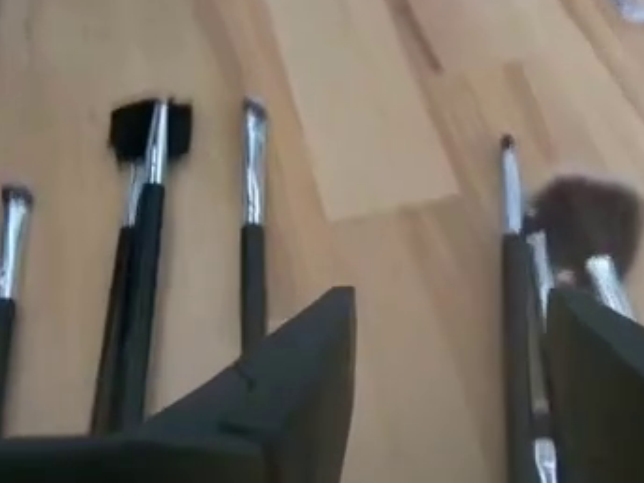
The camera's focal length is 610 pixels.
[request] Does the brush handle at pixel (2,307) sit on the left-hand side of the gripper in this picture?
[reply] Yes.
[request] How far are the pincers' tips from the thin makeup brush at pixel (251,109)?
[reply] 11.2 cm.
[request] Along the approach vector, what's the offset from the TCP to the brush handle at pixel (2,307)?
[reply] 3.6 cm.
